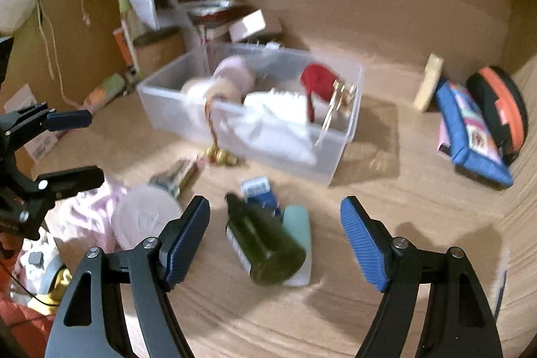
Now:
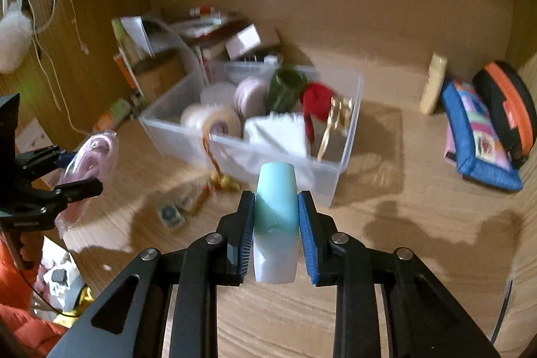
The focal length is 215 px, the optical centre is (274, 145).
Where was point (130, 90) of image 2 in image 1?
[125, 66]
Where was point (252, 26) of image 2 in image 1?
[258, 12]
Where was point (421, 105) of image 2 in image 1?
[415, 102]
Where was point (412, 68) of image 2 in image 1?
[408, 67]
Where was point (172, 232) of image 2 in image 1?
hidden
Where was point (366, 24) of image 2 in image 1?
[368, 21]
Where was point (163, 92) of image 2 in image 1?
[162, 65]
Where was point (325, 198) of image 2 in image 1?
[325, 175]
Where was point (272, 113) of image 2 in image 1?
[274, 89]
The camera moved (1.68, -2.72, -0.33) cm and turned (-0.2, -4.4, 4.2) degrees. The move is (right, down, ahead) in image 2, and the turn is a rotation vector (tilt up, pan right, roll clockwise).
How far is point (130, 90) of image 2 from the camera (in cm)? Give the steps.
In image 1: (125, 66)
Lens distortion: too large to triangulate
Estimated depth ≈ 43.4 cm
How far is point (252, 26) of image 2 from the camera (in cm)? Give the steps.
In image 1: (258, 12)
Lens distortion: too large to triangulate
Estimated depth ≈ 30.7 cm
